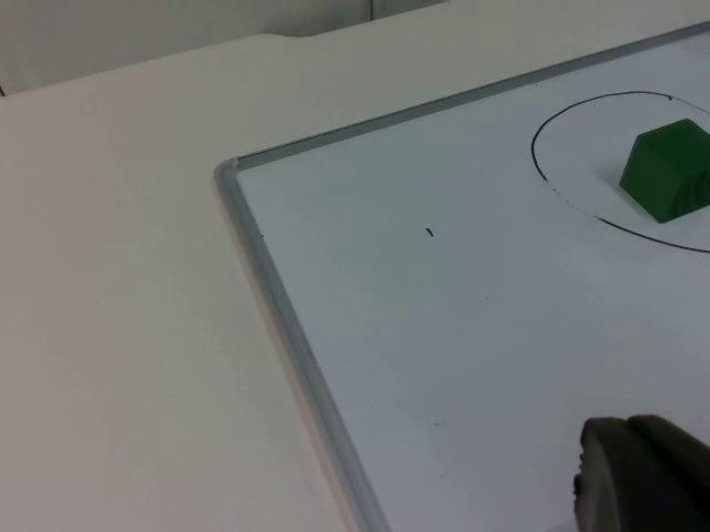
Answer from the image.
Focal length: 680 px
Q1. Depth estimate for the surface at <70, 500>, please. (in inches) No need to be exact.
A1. Around 16in.

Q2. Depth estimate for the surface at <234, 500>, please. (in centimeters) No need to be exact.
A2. I'd say 39cm.

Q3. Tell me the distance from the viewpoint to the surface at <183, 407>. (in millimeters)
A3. Its depth is about 432mm.

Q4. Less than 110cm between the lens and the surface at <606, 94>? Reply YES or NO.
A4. YES

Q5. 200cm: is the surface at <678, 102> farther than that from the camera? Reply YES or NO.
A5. NO

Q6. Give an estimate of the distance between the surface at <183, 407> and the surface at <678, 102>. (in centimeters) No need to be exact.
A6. That's roughly 50cm.

